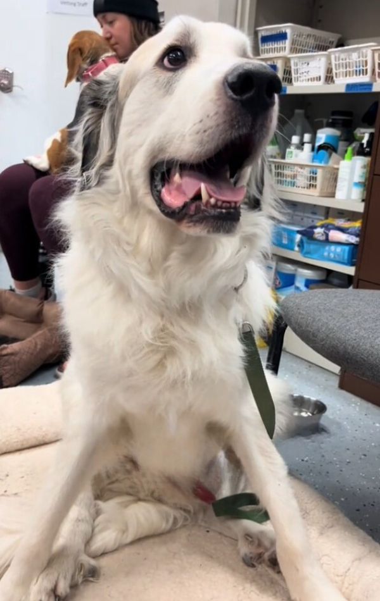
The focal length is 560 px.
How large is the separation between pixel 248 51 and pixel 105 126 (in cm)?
30

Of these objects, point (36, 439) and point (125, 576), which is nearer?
point (125, 576)

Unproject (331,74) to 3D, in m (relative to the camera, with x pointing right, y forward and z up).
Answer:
(0.56, 2.22, 0.90)

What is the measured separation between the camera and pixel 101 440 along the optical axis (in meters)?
1.08

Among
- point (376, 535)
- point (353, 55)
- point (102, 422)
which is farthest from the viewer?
point (353, 55)

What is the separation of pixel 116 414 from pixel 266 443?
294 millimetres

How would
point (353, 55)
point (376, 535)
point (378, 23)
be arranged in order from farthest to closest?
point (378, 23) → point (353, 55) → point (376, 535)

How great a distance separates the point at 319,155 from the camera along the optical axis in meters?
2.30

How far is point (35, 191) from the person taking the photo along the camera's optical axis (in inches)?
79.8

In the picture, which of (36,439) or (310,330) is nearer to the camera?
(310,330)

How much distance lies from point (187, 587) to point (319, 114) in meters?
2.30

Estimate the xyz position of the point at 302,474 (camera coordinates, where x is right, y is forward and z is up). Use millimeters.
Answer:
(335, 1660, -519)

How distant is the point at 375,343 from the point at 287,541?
39 centimetres

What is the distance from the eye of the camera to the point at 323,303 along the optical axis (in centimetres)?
123

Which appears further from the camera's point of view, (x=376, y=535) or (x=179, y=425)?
(x=376, y=535)

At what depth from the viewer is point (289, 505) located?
1.03 metres

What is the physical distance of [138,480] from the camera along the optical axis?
1.23 meters

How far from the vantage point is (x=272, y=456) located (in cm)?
107

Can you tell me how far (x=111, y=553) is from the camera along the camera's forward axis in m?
1.13

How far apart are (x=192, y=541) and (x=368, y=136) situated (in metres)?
1.62

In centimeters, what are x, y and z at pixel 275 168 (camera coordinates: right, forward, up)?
(38, 246, 58)

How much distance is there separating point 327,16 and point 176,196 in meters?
2.20

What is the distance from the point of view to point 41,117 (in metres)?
3.48
